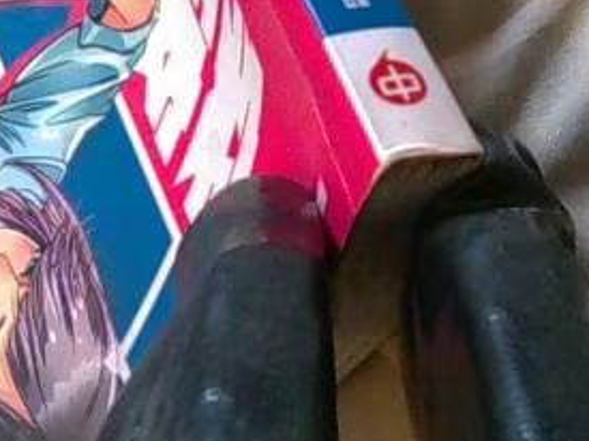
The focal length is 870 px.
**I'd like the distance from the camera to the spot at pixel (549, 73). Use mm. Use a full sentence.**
The spot at pixel (549, 73) has a depth from the camera of 95mm.

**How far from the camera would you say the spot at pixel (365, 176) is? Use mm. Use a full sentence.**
In this image, the depth of the spot at pixel (365, 176) is roughly 80mm.

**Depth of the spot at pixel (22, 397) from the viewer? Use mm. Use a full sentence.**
Relative to the camera, the spot at pixel (22, 397) sits at a depth of 141mm.

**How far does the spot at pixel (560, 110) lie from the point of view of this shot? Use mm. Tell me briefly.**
The camera depth at the spot at pixel (560, 110) is 94mm.

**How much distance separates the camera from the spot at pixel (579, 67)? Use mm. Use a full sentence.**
The estimated depth of the spot at pixel (579, 67) from the camera is 94mm.

